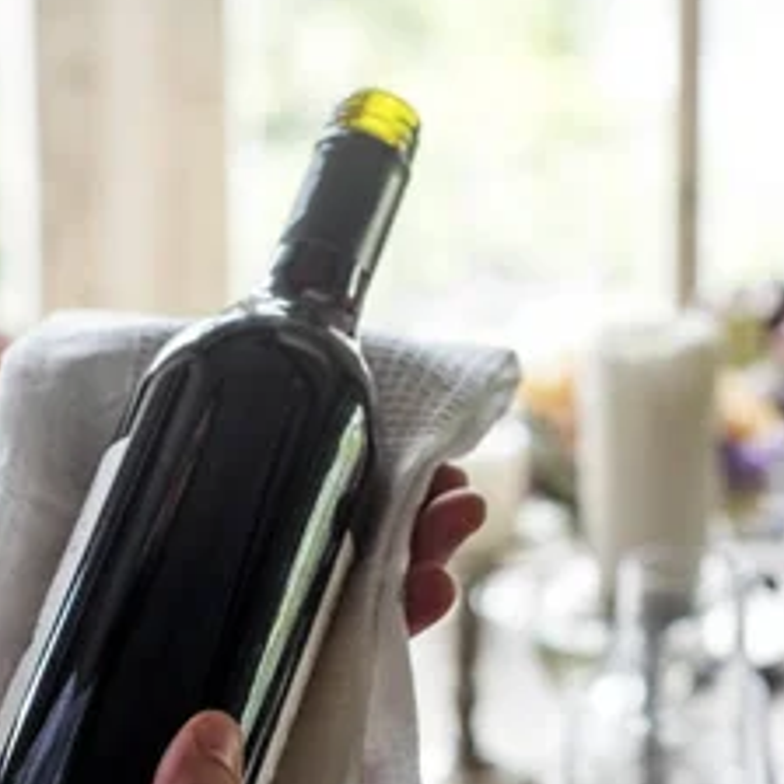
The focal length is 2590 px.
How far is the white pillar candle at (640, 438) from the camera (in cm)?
167.0
